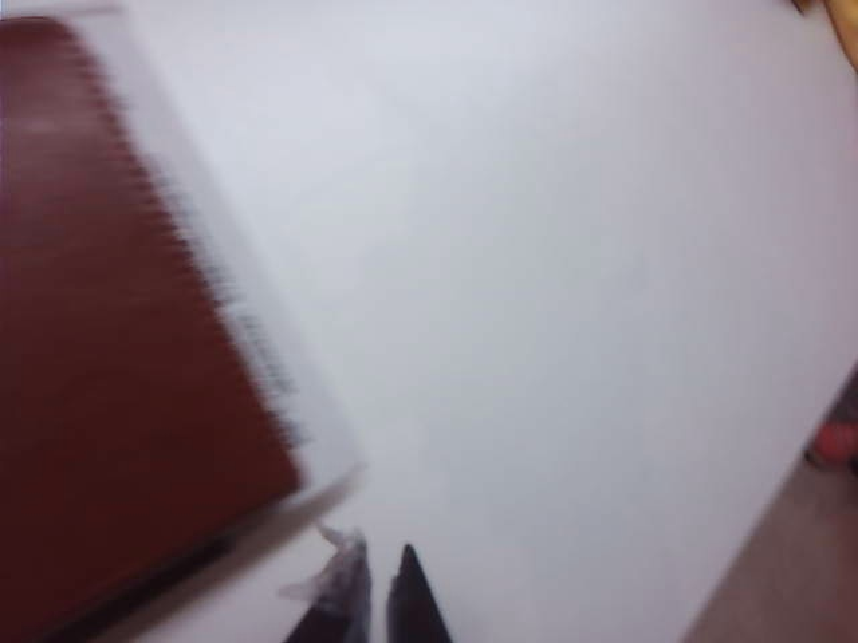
Operator: teleop check: sideways distance from claw to the red book located at 122,323, in centimetres? No need to be exact.
Robot: Left 7 cm.
Operator: please estimate depth for the red book located at 122,323
Report lengths in centimetres. No need to be exact.
Robot: 16 cm.
